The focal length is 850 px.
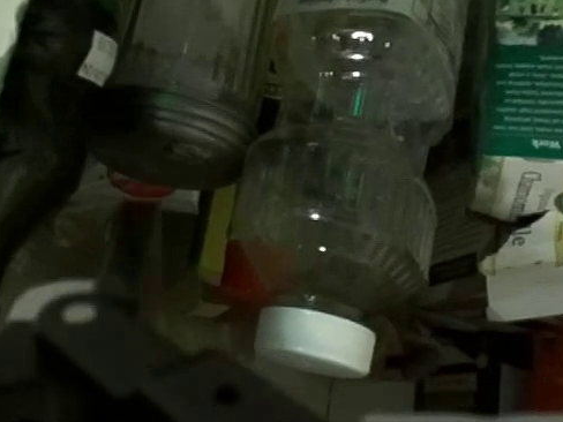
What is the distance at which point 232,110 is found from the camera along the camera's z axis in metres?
0.336

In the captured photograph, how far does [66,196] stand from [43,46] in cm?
5.2

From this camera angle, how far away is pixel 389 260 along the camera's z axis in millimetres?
287

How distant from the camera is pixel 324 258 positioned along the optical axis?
28.0 cm

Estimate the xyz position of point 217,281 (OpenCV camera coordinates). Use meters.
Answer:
(-0.033, 0.036, 0.435)

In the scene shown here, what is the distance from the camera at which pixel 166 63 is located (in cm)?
33.3

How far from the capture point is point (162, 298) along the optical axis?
0.514 m

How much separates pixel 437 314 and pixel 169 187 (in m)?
0.227

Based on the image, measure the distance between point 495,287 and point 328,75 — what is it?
16.4 cm

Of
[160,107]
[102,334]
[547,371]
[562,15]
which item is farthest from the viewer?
[547,371]

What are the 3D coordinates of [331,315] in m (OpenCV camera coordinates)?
(0.016, 0.034, 0.284)

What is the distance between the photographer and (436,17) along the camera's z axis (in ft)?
1.019

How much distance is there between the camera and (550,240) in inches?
15.98

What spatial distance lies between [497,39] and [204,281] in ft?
0.641

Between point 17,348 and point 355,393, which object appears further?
point 355,393

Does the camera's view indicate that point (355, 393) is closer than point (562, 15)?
No

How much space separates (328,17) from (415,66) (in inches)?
1.41

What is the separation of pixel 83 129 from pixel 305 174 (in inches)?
3.10

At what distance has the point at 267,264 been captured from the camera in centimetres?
29.1

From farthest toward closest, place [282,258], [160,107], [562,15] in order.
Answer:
[562,15] → [160,107] → [282,258]

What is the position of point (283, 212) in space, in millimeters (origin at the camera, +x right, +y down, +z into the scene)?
(0, 0, 281)

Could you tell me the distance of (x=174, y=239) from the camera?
0.488m

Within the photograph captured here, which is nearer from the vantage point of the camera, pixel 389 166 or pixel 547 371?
pixel 389 166
